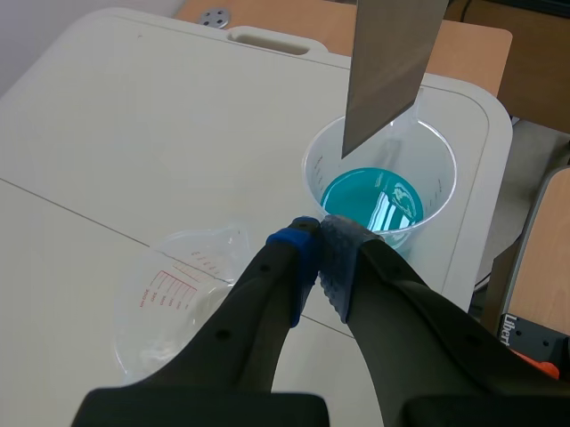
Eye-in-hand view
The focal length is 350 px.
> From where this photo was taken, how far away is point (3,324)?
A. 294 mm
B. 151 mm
A
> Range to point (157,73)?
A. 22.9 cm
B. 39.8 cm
B
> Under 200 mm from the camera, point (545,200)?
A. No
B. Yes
A
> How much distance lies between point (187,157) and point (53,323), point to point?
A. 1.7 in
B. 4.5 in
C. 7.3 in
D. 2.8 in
C
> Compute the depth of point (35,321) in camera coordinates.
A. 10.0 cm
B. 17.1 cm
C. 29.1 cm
C
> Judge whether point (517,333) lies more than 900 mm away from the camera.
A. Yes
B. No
B
